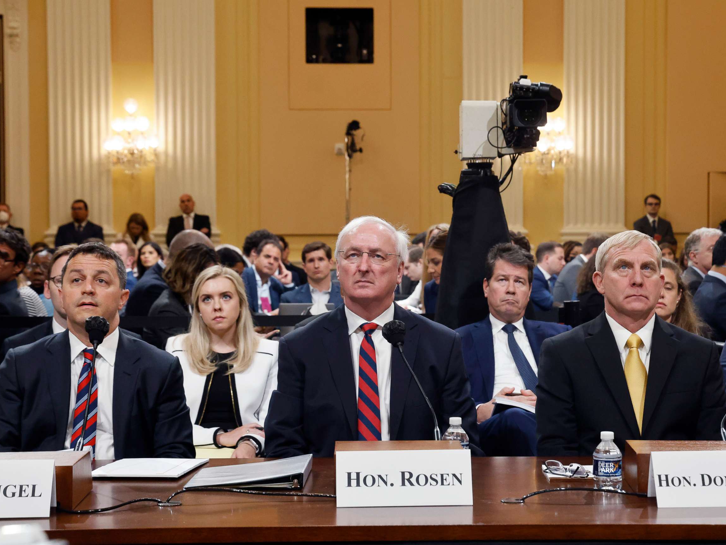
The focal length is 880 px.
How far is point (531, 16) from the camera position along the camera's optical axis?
11006 millimetres

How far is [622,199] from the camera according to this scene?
10.9 metres

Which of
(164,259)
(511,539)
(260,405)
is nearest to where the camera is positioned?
(511,539)

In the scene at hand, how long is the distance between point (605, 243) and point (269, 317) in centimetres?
224

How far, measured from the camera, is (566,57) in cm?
1088

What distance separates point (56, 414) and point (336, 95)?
29.0 ft

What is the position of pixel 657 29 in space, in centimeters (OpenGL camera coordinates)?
(371, 305, -1097)

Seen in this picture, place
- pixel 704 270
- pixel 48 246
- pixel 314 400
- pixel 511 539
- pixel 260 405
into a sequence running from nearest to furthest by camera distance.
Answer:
1. pixel 511 539
2. pixel 314 400
3. pixel 260 405
4. pixel 704 270
5. pixel 48 246

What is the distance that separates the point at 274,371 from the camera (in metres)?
3.53

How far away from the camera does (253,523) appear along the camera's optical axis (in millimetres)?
1638

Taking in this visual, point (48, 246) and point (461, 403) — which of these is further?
point (48, 246)

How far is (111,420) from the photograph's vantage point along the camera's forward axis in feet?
8.45

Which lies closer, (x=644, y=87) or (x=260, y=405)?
(x=260, y=405)

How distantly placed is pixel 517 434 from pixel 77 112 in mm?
8902

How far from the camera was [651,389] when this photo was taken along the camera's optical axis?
8.09 ft

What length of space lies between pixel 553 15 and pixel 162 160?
5208 mm

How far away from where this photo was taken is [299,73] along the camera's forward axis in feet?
35.8

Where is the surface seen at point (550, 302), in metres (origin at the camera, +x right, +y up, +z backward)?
(1.21, -0.19, -5.65)

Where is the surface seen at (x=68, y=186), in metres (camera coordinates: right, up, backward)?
(-3.59, 1.04, -10.72)

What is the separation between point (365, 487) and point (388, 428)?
712 millimetres

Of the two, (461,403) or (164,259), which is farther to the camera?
(164,259)

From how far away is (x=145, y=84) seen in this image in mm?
10838

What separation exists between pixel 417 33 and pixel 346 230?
880 cm
